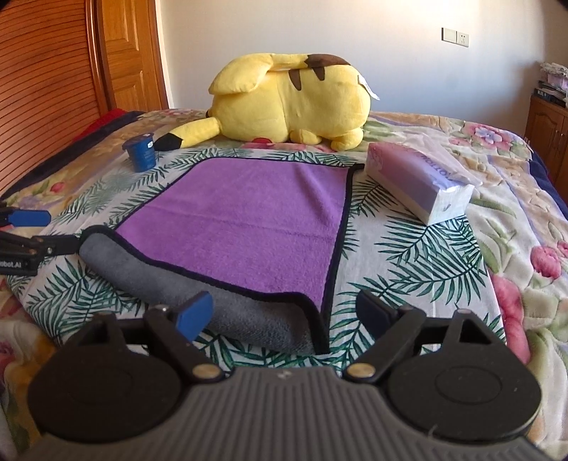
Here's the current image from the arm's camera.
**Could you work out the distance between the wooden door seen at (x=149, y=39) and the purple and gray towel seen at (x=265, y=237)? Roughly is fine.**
Roughly 1874 millimetres.

